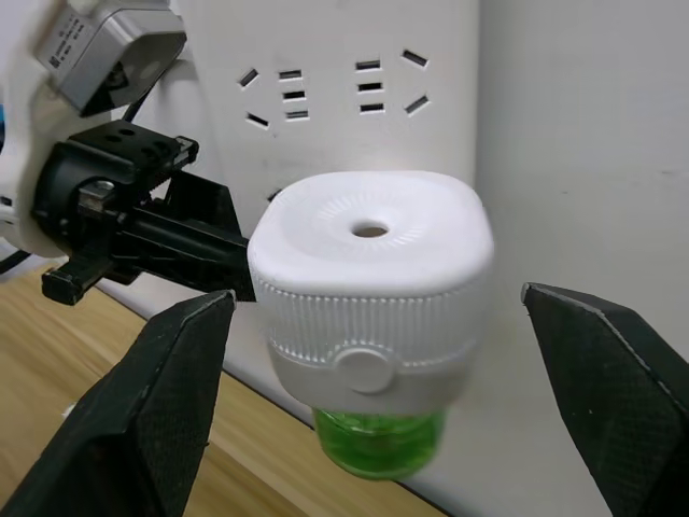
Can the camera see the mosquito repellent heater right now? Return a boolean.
True
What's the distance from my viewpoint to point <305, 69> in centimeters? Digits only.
11.6
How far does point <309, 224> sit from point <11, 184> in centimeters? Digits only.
11.6
